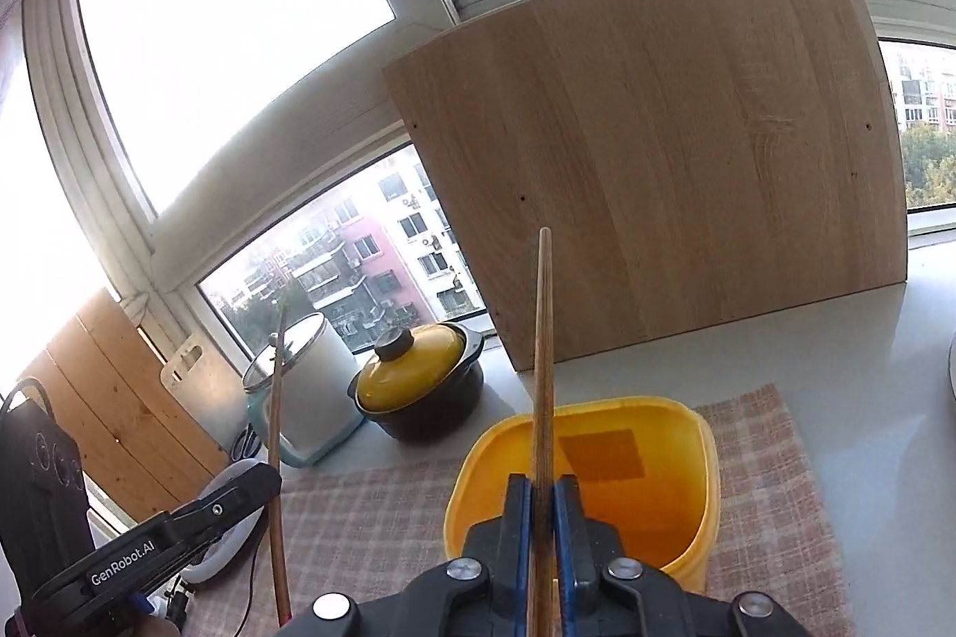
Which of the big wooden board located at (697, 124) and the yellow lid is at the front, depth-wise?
big wooden board
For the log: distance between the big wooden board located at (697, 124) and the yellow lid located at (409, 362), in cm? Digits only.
40.9
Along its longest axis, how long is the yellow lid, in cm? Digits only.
14.5
